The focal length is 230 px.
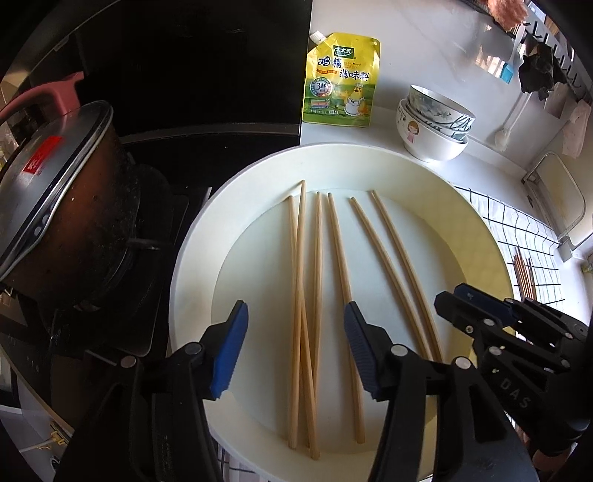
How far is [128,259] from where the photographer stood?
16.4 cm

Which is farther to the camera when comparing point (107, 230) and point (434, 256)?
point (434, 256)

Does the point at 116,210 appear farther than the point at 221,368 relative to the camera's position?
Yes

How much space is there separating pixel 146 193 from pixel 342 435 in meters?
0.281

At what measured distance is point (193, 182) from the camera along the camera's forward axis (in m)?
0.268

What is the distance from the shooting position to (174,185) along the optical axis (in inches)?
10.02

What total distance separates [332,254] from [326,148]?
0.100 meters

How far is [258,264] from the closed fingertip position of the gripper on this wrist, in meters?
0.075

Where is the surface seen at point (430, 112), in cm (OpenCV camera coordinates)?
(19.2, -19.5, 24.0)

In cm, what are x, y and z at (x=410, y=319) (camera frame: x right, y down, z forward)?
(10.4, 6.4, 18.0)

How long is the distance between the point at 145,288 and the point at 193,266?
68mm

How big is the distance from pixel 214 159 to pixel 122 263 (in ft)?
0.647

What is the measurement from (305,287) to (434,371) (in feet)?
0.432

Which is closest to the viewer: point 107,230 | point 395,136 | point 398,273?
point 107,230

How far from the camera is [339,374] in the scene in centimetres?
15.6

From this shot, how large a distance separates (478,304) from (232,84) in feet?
1.265

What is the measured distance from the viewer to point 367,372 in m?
0.075

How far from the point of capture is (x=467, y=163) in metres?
0.365

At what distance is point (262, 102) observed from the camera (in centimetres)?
29.1

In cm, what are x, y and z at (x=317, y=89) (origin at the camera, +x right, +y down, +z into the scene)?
(3.4, -26.2, 30.5)

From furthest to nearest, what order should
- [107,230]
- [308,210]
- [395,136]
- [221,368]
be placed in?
[395,136] → [308,210] → [107,230] → [221,368]

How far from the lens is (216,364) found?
71 mm

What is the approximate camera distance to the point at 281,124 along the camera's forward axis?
0.327 m

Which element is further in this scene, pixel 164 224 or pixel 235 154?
pixel 235 154

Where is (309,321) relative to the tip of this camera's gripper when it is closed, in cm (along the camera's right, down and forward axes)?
(1.1, 2.3, 4.4)

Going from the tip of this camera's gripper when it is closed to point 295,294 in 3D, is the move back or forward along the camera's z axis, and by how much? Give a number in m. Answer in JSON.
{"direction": "forward", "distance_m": 0.052}

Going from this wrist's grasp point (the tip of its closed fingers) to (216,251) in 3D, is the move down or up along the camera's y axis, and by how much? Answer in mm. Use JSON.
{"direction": "up", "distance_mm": 33}
